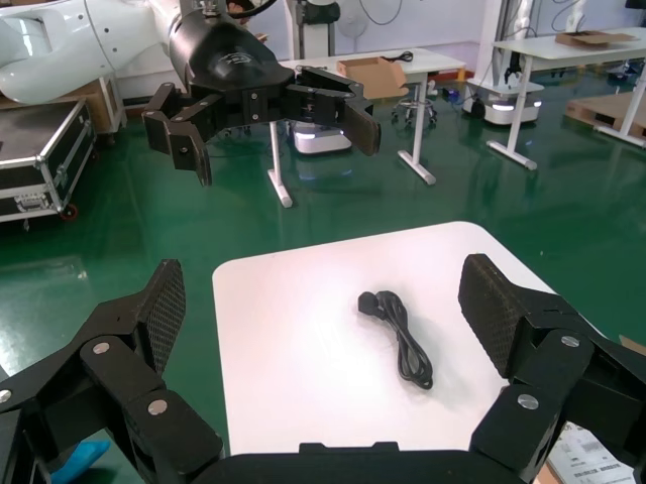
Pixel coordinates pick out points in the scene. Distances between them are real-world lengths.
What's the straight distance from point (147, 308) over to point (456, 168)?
3.19 meters.
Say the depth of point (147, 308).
0.11 meters.
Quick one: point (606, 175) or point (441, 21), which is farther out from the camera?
Point (441, 21).
